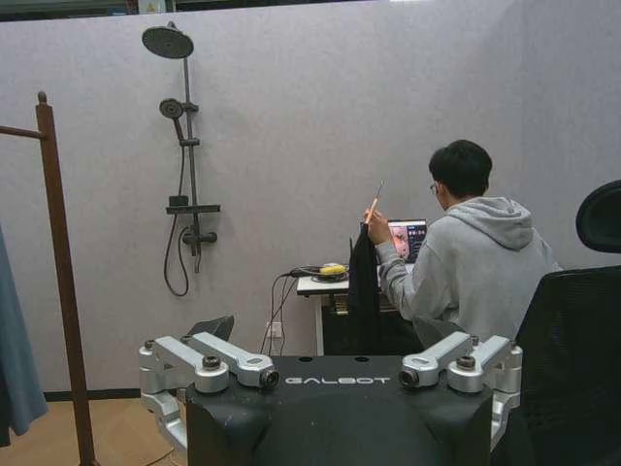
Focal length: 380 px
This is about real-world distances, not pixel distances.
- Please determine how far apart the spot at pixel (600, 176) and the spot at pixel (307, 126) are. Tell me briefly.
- Roughly 1.36m in a straight line.
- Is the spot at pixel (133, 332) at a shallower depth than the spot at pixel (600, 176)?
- Nope.
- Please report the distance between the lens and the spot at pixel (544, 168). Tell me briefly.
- Roughly 1.89m.
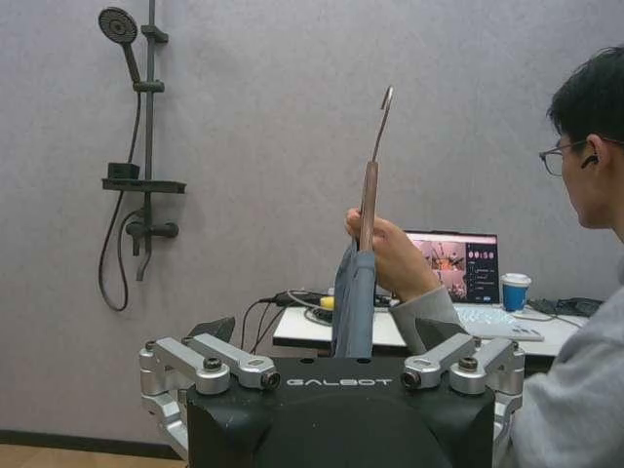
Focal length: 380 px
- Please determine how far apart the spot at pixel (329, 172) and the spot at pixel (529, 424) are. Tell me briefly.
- Roughly 1.10m in a straight line.
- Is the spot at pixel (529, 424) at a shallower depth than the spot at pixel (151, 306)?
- Yep.
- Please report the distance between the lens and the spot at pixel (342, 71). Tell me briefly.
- Roughly 1.39m.
